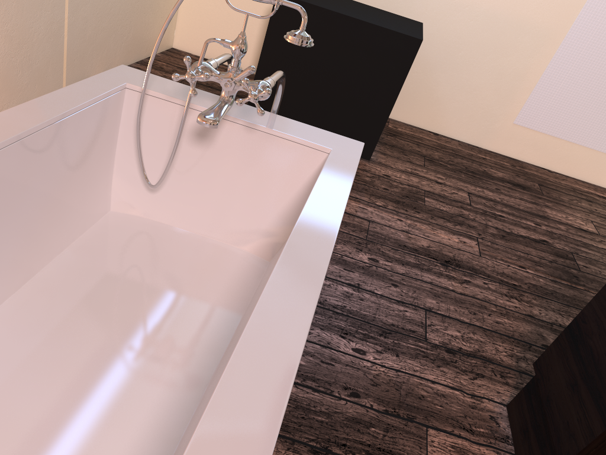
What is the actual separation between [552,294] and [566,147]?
6.99 feet

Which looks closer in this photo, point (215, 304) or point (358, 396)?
point (215, 304)

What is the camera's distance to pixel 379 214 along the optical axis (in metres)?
2.79

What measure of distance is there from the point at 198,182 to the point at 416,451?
41.2 inches

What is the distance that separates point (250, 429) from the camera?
66cm

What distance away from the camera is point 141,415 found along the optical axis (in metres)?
1.07

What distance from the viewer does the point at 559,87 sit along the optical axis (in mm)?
3976

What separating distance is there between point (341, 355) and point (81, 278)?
2.93ft

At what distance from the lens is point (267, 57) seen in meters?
3.18

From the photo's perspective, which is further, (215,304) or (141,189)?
(141,189)

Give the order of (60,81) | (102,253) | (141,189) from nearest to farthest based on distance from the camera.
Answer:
(102,253) < (141,189) < (60,81)

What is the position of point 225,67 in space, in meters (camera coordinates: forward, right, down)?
(4.31, -0.63, -1.49)

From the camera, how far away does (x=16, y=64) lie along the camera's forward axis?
255 centimetres

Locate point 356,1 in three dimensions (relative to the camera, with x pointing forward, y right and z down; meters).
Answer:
(3.65, 0.37, -1.72)

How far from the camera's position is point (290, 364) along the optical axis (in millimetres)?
763

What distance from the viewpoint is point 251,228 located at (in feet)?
5.32

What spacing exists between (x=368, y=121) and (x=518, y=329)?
5.29ft

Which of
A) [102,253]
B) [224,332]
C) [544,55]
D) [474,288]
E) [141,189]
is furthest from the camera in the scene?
[544,55]

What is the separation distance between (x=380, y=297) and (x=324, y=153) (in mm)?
841

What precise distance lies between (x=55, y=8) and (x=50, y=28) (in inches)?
4.2

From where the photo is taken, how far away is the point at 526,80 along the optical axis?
3996 millimetres

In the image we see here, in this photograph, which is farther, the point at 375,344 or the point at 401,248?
the point at 401,248

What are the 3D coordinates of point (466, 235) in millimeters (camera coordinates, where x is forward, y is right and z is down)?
(2863, 893, -71)
